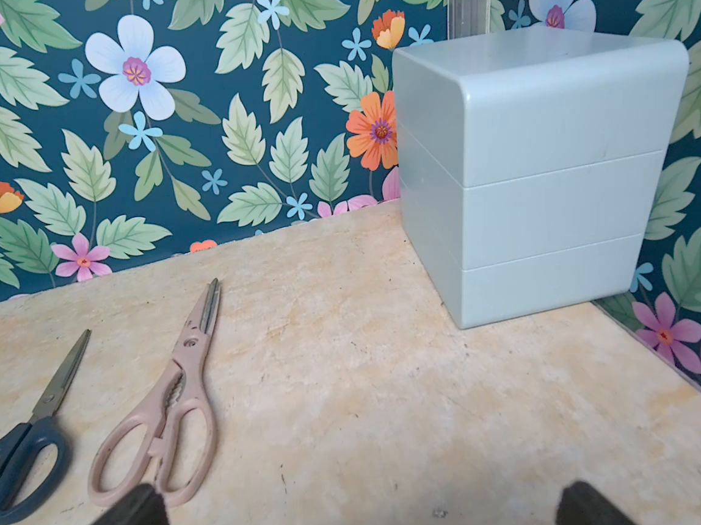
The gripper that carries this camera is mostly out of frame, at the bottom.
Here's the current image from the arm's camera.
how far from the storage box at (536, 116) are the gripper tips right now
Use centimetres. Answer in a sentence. Distance from the claw tips to the storage box at (536, 116) is estimated at 23.1 cm.
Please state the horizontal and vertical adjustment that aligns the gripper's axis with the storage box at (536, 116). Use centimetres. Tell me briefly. It's 11.4 cm right and 5.8 cm up.
